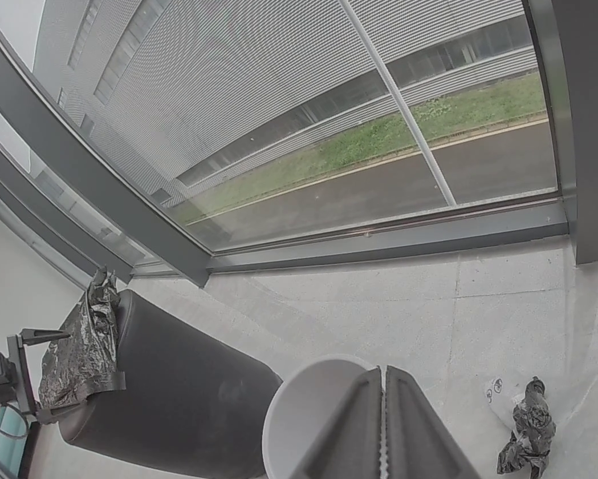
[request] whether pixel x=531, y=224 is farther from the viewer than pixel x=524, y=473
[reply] Yes
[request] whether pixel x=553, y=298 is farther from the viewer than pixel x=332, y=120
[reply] No
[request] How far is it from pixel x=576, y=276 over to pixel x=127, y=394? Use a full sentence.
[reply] The estimated distance from pixel x=127, y=394 to pixel x=576, y=276 is 83.1 centimeters.
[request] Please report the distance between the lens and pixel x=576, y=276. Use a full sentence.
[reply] The camera sees pixel x=576, y=276 at a depth of 40.9 centimeters.
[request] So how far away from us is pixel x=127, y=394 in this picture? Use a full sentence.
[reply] Along the camera's viewing axis, pixel x=127, y=394 is 44.7 centimeters out.
